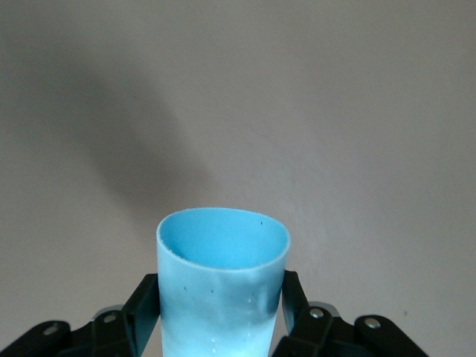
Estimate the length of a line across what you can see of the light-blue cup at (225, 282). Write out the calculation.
True size ≈ 6.0 cm
Endpoints: (158, 282), (281, 282)
Size in the image = 281 − 158 = 123 px
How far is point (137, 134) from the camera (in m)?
0.28
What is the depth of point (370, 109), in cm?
30.9
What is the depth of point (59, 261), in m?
0.29
